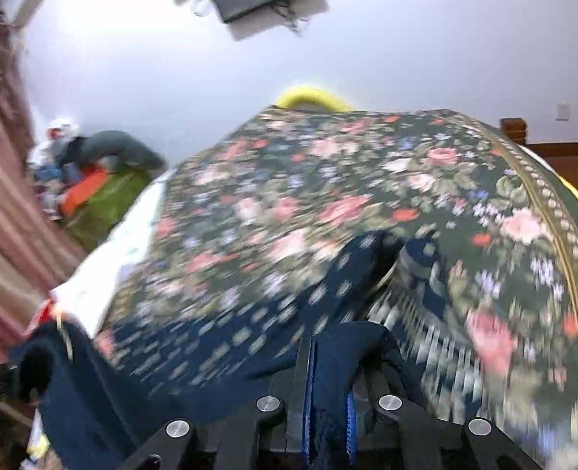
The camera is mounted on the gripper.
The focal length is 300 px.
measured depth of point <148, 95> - 132.8 cm
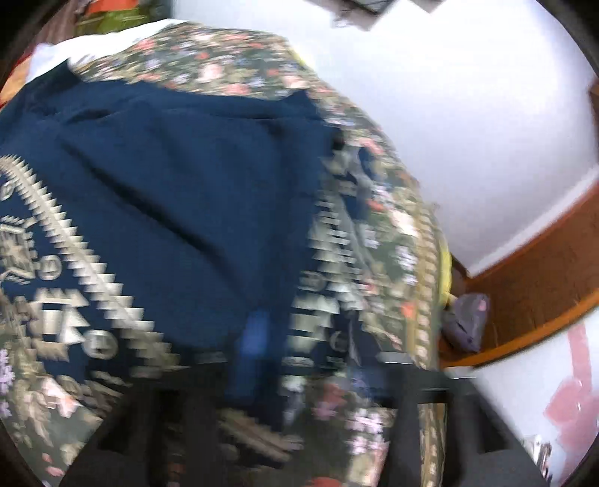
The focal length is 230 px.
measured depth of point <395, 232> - 25.9 cm
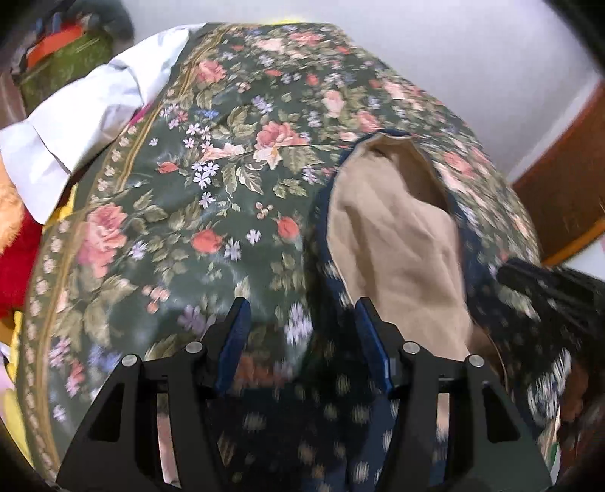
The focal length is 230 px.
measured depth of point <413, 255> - 14.8 cm
